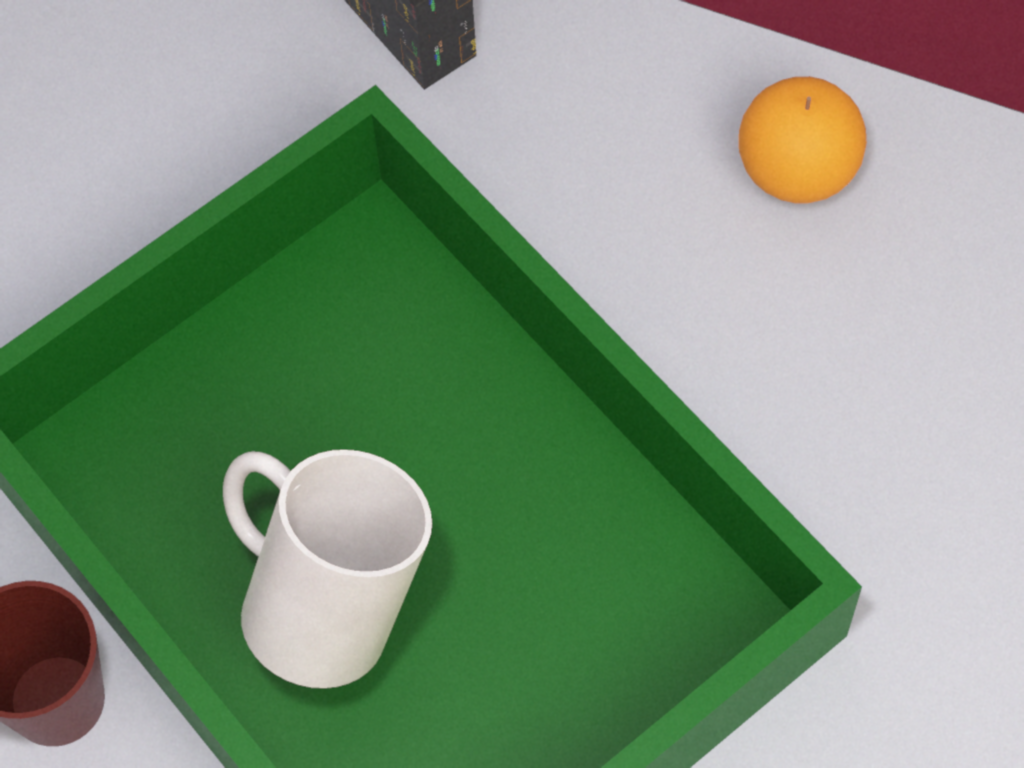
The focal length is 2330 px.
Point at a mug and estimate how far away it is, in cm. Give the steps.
Position in the image: (345, 529)
Endpoints: (326, 452), (331, 686)
Apparent size = √((331 - 326)² + (686 - 452)²) = 234 px
Real size ≈ 12.1 cm
Distance = focal length × real size / apparent size = 2330 × 12.1 / 234 = 120.5 cm
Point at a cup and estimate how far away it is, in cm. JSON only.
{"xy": [48, 664], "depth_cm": 125.3}
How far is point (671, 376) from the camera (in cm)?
132.3
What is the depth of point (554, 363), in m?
1.325
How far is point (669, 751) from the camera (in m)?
1.158
